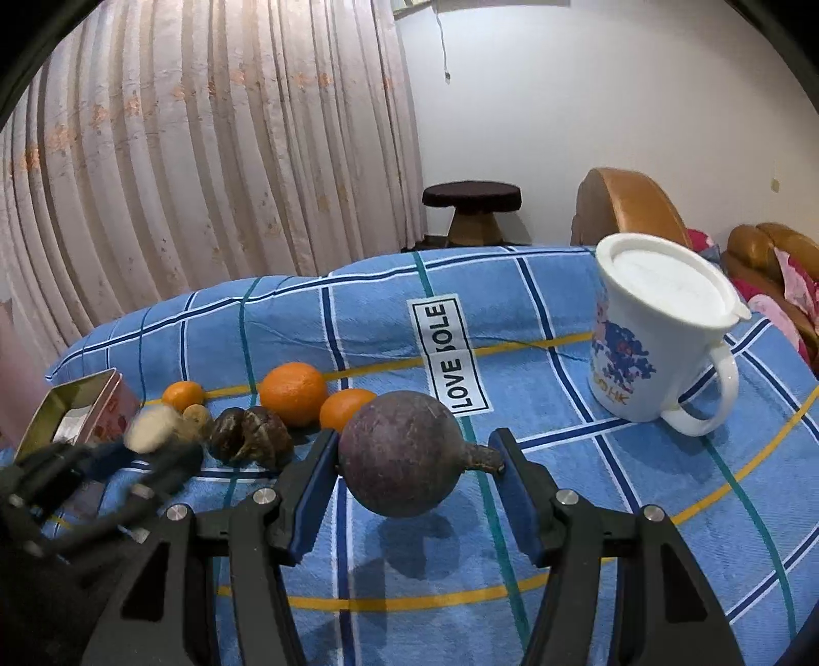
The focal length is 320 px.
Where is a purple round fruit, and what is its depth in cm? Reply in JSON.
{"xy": [402, 451], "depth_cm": 9.3}
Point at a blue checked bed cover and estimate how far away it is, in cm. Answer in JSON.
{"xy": [589, 461], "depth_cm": 15.4}
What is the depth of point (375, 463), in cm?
9.3
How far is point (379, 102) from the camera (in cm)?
149.4
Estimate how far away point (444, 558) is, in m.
0.12
